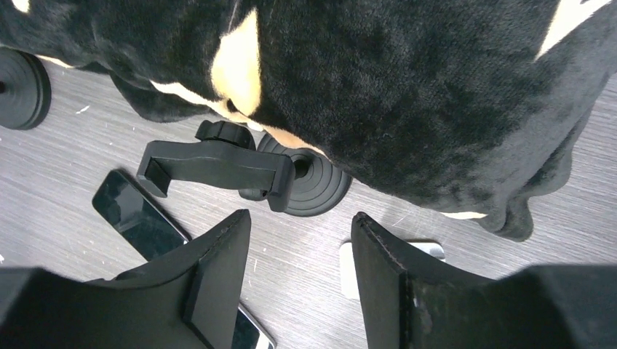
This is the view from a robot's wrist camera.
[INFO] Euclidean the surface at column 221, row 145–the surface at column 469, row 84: 0.128 m
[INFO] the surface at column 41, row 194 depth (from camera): 0.458 m
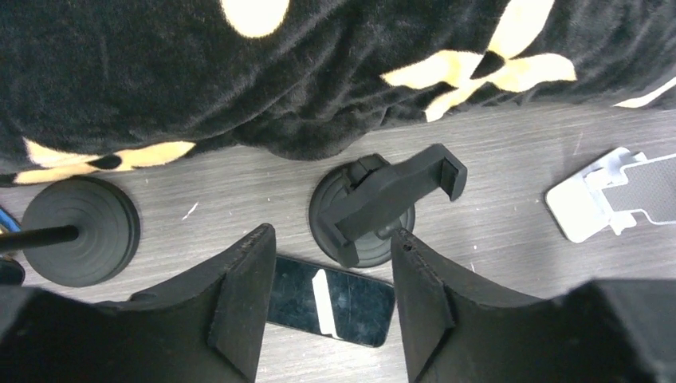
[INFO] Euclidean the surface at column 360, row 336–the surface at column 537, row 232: 0.227 m
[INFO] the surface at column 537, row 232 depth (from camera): 0.383 m
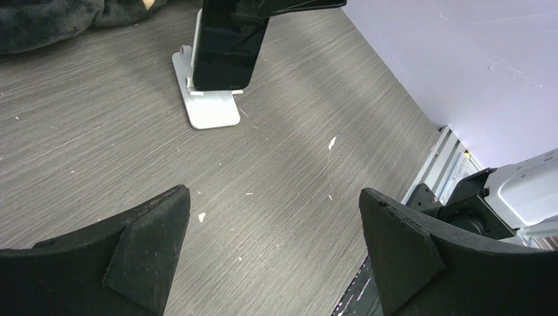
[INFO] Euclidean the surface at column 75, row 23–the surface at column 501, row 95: 0.688 m
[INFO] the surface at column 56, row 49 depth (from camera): 0.305 m
